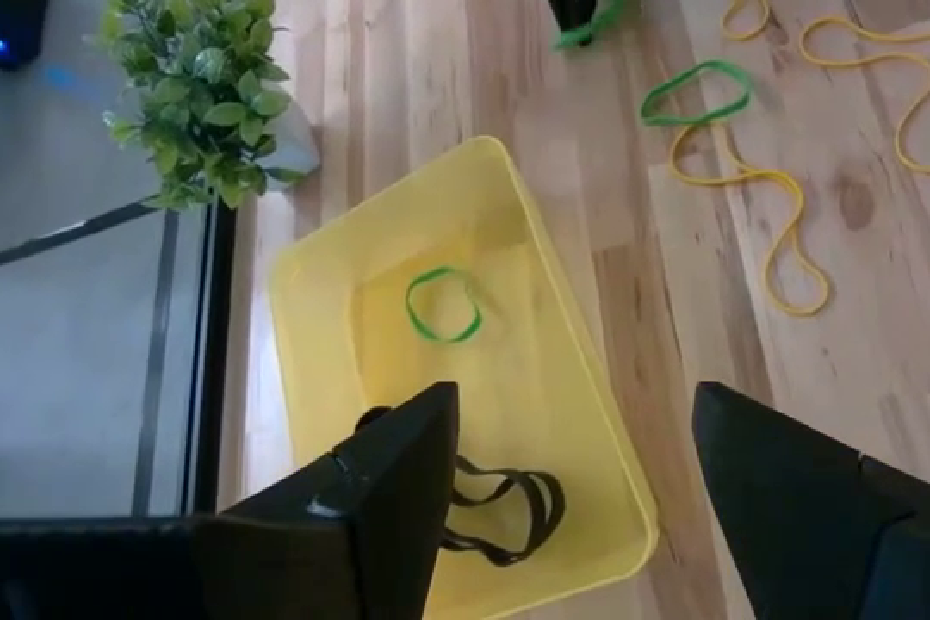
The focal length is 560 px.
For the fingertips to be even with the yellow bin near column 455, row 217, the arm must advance 11.8 inches.
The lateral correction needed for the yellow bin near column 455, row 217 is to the left.
